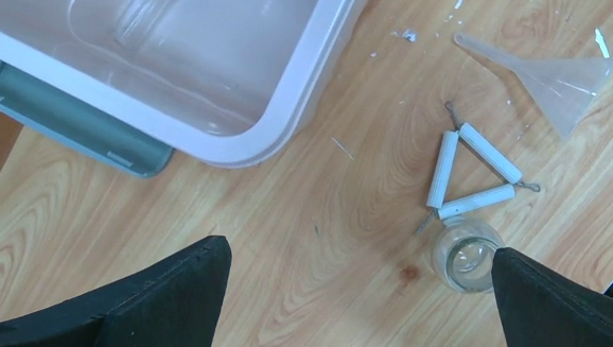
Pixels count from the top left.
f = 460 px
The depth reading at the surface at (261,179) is 0.350 meters.
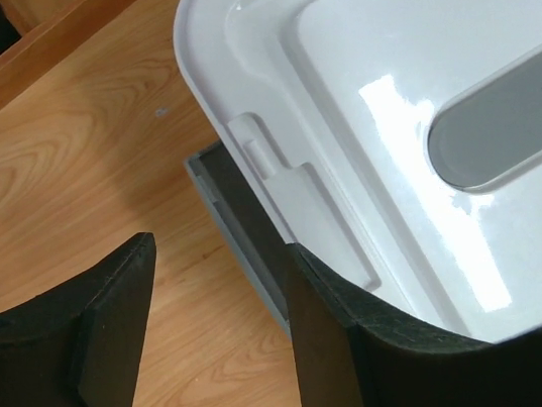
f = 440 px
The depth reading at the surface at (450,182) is 0.160 meters.
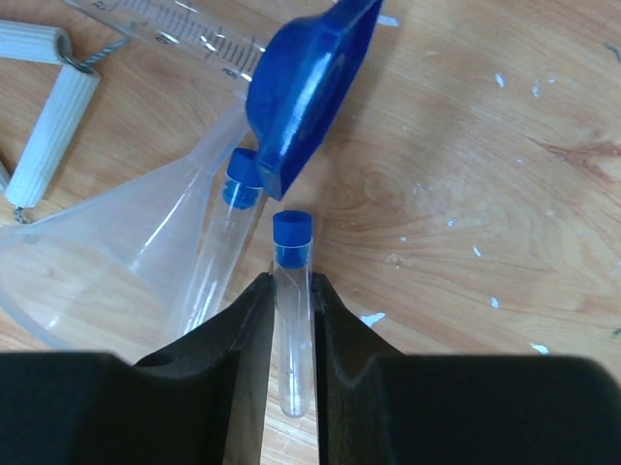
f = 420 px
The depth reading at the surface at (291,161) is 0.090 meters.
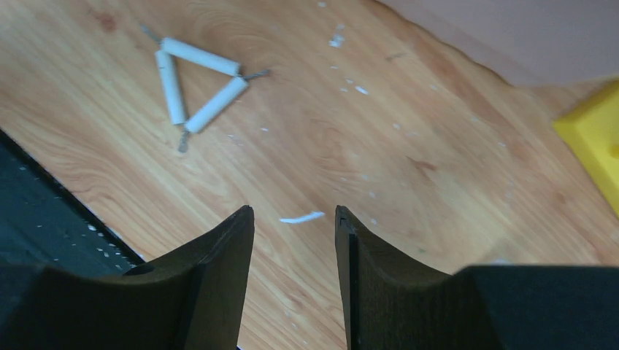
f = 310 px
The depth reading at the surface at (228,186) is 0.240 meters.
